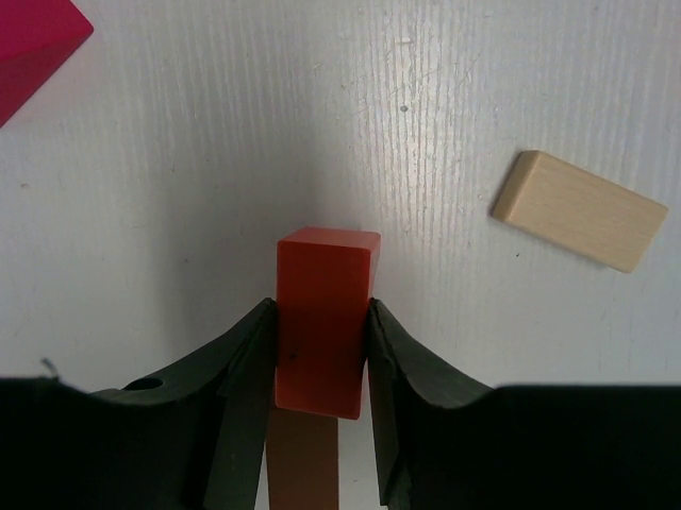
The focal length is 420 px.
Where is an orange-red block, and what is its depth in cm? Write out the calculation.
Location: (325, 265)
Edge pixels: (279, 315), (363, 325)
Apparent size = sqrt((363 - 279)**2 + (325 - 315)**2) = 85 px
Physical size ~ 2.7 cm
Depth = focal length * physical size / apparent size = 420 * 2.7 / 85 = 13.3 cm
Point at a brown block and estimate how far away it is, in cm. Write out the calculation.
Location: (554, 201)
Edge pixels: (508, 180), (649, 242)
Apparent size = sqrt((649 - 508)**2 + (242 - 180)**2) = 154 px
Physical size ~ 6.1 cm
Depth = focal length * physical size / apparent size = 420 * 6.1 / 154 = 16.6 cm
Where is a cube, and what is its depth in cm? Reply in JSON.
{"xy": [40, 31], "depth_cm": 14.5}
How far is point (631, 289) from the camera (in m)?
0.183
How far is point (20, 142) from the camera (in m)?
0.166
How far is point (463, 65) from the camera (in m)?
0.160
